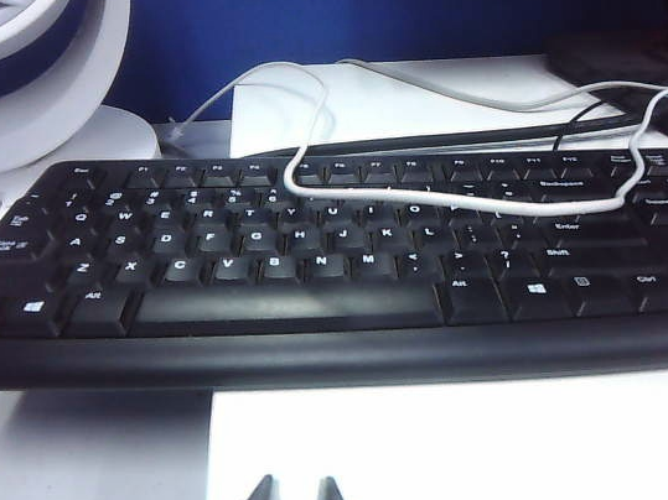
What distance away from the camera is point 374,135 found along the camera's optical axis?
0.37 meters

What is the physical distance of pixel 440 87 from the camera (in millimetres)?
437

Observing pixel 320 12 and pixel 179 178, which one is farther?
pixel 320 12

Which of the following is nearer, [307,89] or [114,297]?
[114,297]

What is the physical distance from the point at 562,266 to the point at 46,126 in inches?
12.46

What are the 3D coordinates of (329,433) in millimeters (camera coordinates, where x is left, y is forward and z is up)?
(2, 186, -61)

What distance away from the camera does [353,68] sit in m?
0.49

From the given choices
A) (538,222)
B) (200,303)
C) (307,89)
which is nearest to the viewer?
(200,303)

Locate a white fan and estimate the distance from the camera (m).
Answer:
(34, 72), 0.380 m

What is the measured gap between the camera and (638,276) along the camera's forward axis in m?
0.21

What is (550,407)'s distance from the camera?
0.19m

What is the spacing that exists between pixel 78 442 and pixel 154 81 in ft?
1.28

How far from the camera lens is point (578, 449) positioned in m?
0.18

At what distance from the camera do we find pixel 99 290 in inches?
8.69

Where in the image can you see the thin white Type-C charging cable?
(467, 203)

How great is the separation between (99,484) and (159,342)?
5.0cm

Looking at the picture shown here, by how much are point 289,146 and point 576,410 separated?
240mm

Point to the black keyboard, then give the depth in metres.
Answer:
(319, 271), 0.225 metres

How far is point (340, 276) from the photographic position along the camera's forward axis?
0.22 m

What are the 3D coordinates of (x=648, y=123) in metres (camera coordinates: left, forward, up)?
(-0.209, 0.370, 0.084)
